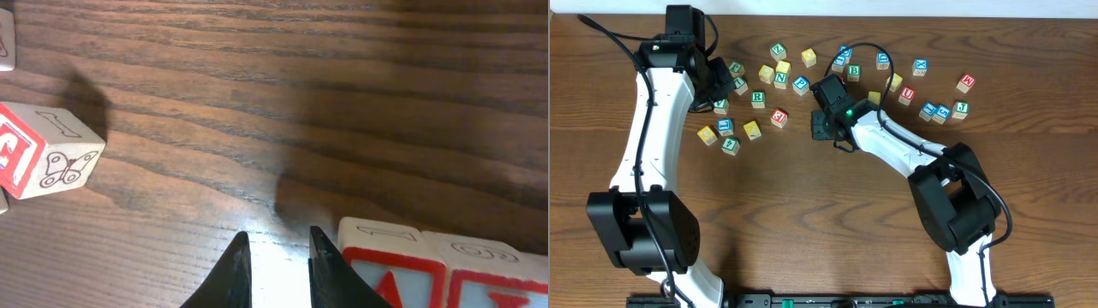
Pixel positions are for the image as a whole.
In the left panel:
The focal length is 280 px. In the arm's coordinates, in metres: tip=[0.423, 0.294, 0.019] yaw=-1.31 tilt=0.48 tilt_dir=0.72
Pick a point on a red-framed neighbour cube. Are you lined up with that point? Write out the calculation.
Red-framed neighbour cube: pixel (495, 278)
Going straight down, the gripper lands at: (283, 234)
Gap right in the image ≈ 0.063 m
Gap up in the image ≈ 0.001 m
Image right, in the arm's axes = (cos(yaw), sin(yaw)) = (cos(-1.31), sin(-1.31)) = (0.258, -0.966)
Image up, in the arm's axes = (-sin(yaw), cos(yaw)) = (0.966, 0.258)
Move = gap right × image right + gap up × image up = 0.063 × (0.258, -0.966) + 0.001 × (0.966, 0.258) = (0.017, -0.061) m
Target = tip + move = (0.423, 0.294) + (0.017, -0.061) = (0.440, 0.233) m
Length of the move = √(0.017² + (-0.061)²) = 0.063 m
Lined up (within 0.02 m)? 0.063 ≥ 0.02, so no
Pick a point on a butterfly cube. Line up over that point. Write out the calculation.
Butterfly cube: pixel (47, 154)
Going straight down, the gripper lands at: (283, 234)
Gap right in the image ≈ -0.091 m
Gap up in the image ≈ 0.032 m
Image right, in the arm's axes = (cos(yaw), sin(yaw)) = (cos(-1.31), sin(-1.31)) = (0.258, -0.966)
Image up, in the arm's axes = (-sin(yaw), cos(yaw)) = (0.966, 0.258)
Move = gap right × image right + gap up × image up = -0.091 × (0.258, -0.966) + 0.032 × (0.966, 0.258) = (0.007, 0.096) m
Target = tip + move = (0.423, 0.294) + (0.007, 0.096) = (0.430, 0.390) m
Length of the move = √(0.007² + 0.096²) = 0.096 m
Lined up before the move (within 0.02 m)? 0.096 ≥ 0.02, so no
